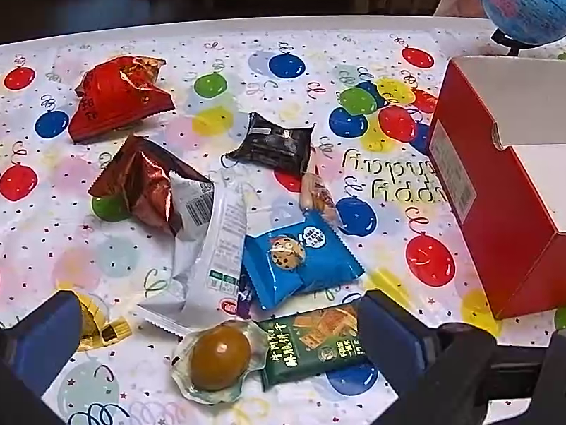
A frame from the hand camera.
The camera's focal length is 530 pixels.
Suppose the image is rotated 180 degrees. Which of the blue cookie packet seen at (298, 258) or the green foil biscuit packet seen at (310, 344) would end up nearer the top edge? the green foil biscuit packet
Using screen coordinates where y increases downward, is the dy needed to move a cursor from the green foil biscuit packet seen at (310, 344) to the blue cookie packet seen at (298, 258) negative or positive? negative
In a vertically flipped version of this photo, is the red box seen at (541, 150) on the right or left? right
